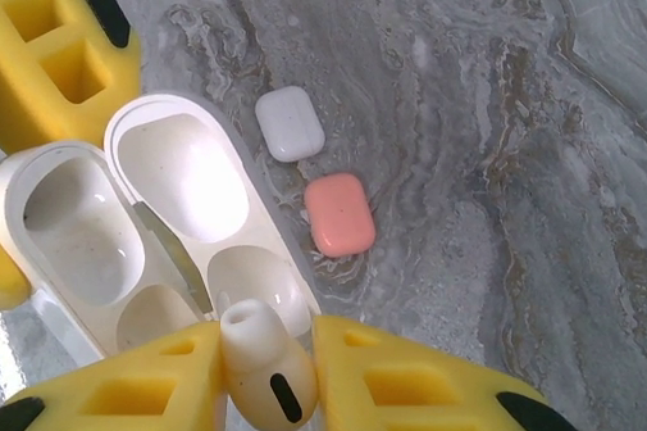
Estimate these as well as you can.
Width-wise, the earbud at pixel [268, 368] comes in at 14 mm.
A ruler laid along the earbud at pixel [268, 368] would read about 22 mm.
